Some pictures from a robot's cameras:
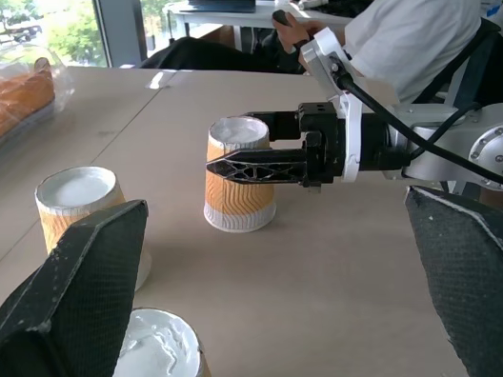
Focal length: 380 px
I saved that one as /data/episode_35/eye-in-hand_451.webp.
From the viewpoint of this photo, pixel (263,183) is twenty-nine centimetres away.
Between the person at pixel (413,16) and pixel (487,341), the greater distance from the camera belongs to the person at pixel (413,16).
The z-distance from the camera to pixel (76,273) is six centimetres.
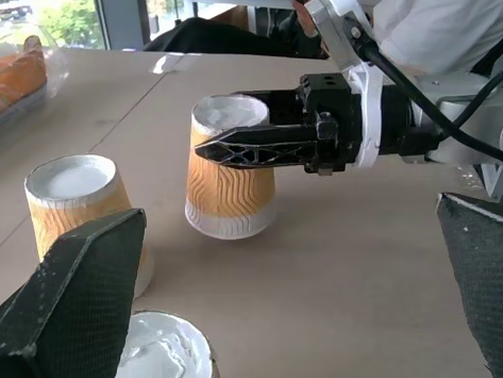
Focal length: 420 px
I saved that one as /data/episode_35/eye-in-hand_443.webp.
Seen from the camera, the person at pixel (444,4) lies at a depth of eighty-three centimetres.
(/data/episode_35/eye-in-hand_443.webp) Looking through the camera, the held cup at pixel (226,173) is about twenty-eight centimetres away.
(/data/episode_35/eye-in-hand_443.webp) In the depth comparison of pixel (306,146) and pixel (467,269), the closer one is pixel (467,269).
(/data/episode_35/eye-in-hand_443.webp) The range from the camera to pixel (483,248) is eight centimetres.
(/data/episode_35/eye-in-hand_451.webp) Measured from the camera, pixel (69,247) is seven centimetres away.
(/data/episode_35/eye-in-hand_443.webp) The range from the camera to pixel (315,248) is thirty-one centimetres.
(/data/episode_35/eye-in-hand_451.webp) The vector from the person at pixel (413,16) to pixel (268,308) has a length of eighty-two centimetres.
